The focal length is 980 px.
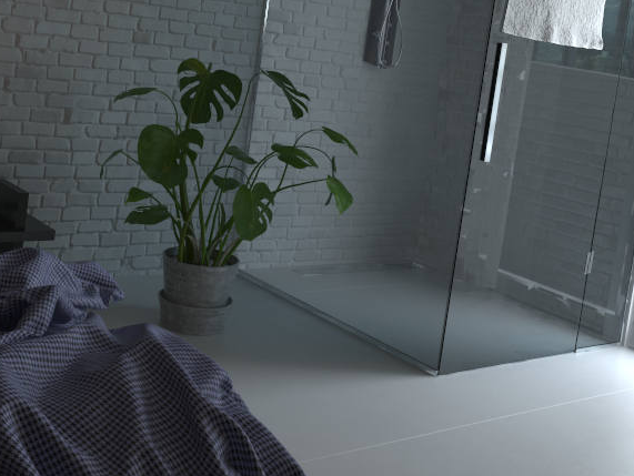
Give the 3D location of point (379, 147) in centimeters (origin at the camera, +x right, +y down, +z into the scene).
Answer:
(25, -37, 400)

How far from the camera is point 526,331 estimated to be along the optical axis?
4100 mm

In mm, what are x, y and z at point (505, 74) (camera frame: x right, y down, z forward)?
(705, -607, 3635)

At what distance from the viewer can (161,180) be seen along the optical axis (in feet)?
10.9

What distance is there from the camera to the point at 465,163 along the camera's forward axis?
3647 millimetres

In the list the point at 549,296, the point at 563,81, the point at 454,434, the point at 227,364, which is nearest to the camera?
the point at 454,434

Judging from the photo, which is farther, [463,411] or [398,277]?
[398,277]

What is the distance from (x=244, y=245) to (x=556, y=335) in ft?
4.88

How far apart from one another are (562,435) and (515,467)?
0.37 m

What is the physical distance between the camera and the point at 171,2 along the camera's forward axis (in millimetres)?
4249

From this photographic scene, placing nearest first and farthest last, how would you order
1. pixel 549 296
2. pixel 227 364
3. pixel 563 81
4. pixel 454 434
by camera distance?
1. pixel 454 434
2. pixel 227 364
3. pixel 563 81
4. pixel 549 296

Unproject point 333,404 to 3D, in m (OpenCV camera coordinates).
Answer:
(0.05, 0.55, 3.40)

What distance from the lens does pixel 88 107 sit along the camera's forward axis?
4.13 meters

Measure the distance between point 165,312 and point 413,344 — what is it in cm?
96

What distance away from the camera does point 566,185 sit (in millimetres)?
4041

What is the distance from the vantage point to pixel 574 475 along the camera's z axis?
3.15 metres

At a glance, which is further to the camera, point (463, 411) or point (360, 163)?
point (360, 163)

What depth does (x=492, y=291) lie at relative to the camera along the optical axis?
3895 mm

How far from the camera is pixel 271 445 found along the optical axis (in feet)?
5.96

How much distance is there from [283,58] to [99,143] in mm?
931

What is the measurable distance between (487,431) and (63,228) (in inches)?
77.4

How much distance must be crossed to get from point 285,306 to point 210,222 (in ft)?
2.00
